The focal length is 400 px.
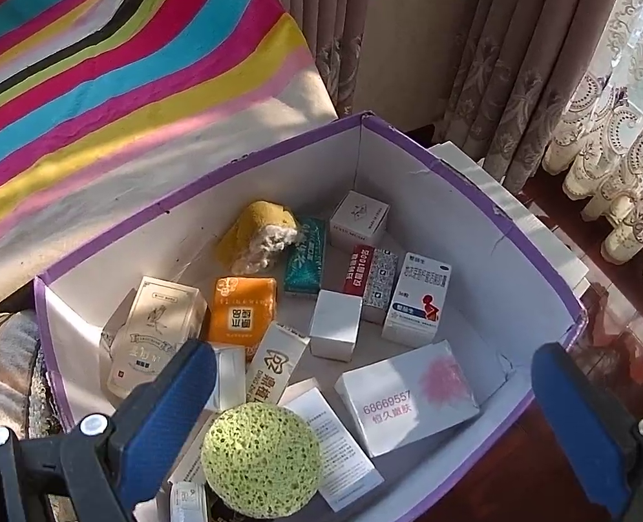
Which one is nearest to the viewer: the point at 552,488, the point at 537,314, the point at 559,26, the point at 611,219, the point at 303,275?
the point at 537,314

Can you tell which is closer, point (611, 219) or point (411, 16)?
point (411, 16)

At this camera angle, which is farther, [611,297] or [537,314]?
[611,297]

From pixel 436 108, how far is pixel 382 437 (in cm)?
100.1

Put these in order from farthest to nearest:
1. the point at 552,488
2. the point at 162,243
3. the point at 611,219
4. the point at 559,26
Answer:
1. the point at 611,219
2. the point at 552,488
3. the point at 559,26
4. the point at 162,243

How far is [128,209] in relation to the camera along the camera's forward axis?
0.262m

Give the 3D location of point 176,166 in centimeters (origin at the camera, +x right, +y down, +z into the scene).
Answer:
(-11.2, -6.9, 28.4)

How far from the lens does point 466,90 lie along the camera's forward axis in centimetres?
86.6

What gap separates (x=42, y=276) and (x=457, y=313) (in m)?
0.331

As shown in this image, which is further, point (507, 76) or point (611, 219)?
point (611, 219)

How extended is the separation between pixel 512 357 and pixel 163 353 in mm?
277

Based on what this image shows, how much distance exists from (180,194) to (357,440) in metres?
0.212

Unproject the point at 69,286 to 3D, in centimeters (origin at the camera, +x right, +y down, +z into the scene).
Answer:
(-18.4, 2.2, 24.7)

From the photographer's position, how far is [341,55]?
712 millimetres

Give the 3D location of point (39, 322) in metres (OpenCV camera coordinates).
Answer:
(-0.182, 0.043, 0.206)

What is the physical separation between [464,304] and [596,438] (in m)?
0.273

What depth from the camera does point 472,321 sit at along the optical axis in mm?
327

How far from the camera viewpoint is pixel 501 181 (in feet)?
3.200

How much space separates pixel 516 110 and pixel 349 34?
412 millimetres

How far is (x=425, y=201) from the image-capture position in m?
0.314

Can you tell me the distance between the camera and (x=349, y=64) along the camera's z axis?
0.731 metres

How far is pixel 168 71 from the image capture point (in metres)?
0.359

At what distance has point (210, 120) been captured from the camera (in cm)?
31.3
